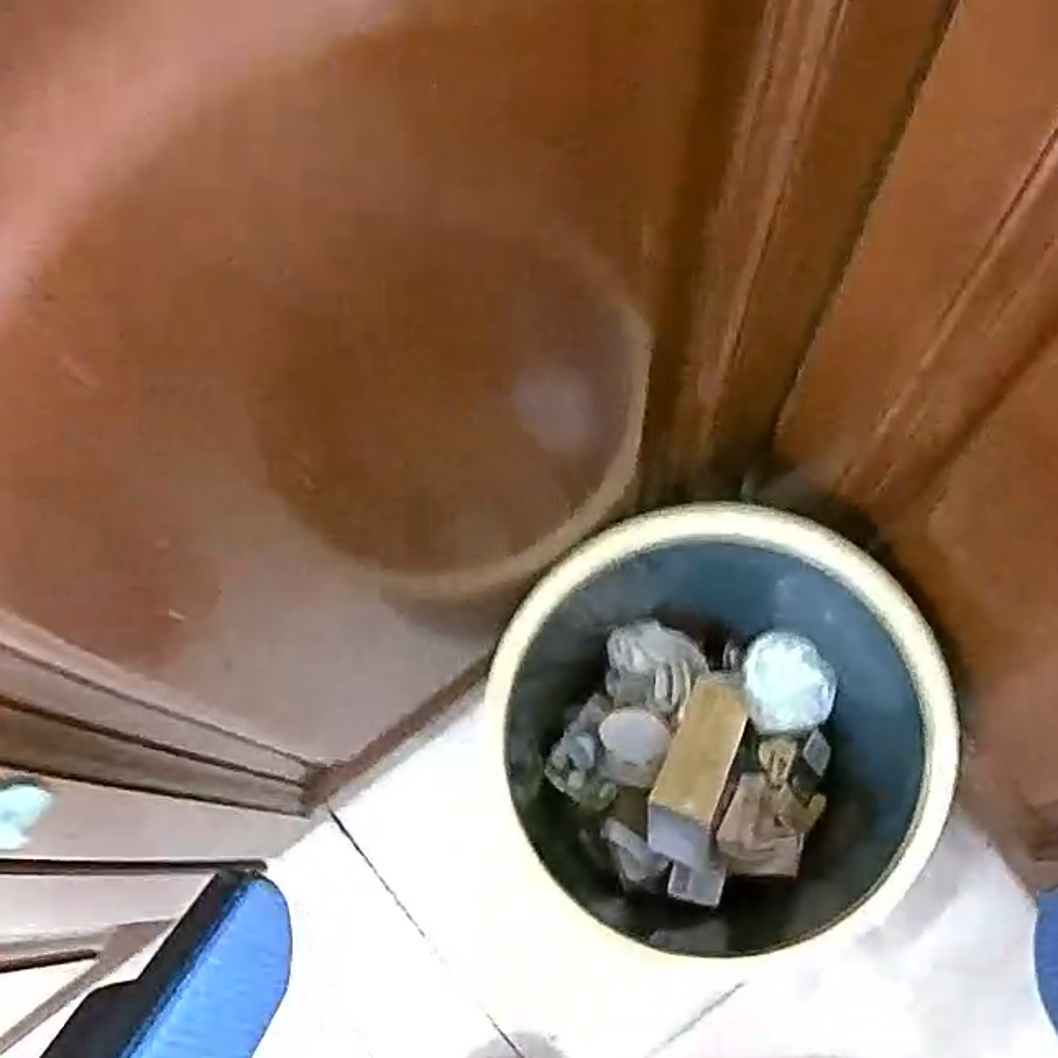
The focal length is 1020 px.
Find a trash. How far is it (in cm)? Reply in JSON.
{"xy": [791, 685], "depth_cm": 60.8}
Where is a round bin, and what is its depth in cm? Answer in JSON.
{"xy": [699, 567], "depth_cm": 56.4}
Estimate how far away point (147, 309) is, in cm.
16.4
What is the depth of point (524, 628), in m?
0.53
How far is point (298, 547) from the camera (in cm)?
31.3
